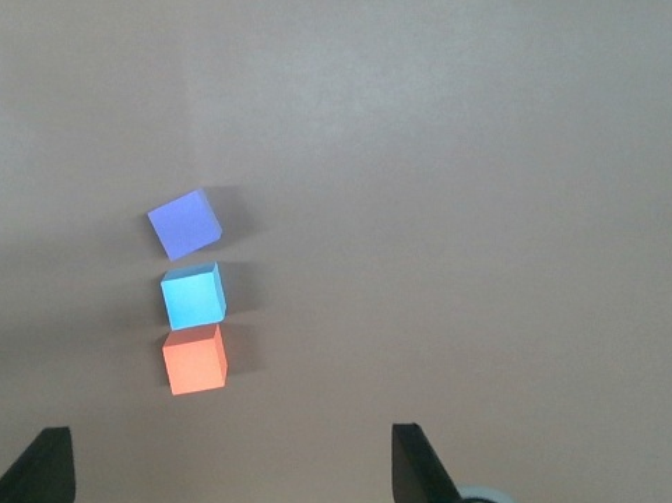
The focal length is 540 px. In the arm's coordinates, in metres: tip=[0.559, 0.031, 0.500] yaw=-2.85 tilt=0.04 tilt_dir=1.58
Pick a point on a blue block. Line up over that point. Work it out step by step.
Blue block: at (186, 224)
Where the gripper would land: (260, 221)
Offset right in the image ≈ -0.081 m
Offset up in the image ≈ 0.006 m
Image right, in the arm's axes = (cos(yaw), sin(yaw)) = (cos(-2.85), sin(-2.85)) = (-0.958, -0.287)
Image up, in the arm's axes = (-sin(yaw), cos(yaw)) = (0.287, -0.958)
Move = offset right · image right + offset up · image up = -0.081 · (-0.958, -0.287) + 0.006 · (0.287, -0.958) = (0.079, 0.017) m
Target = tip + move = (0.559, 0.031) + (0.079, 0.017) = (0.638, 0.048) m
Distance to move = √(0.079² + 0.017²) = 0.081 m
Lined up already (within 0.02 m)? 0.081 ≥ 0.02, so no
